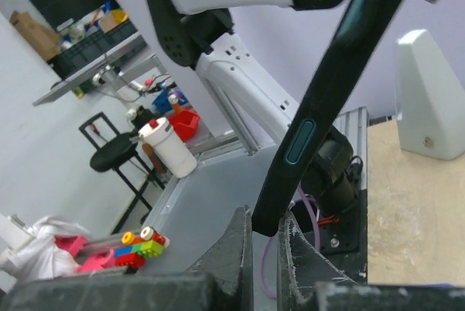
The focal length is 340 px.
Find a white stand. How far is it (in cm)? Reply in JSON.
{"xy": [431, 100], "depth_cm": 49.9}
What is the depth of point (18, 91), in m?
2.394
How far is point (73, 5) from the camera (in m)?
0.968
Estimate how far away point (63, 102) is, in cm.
262.3
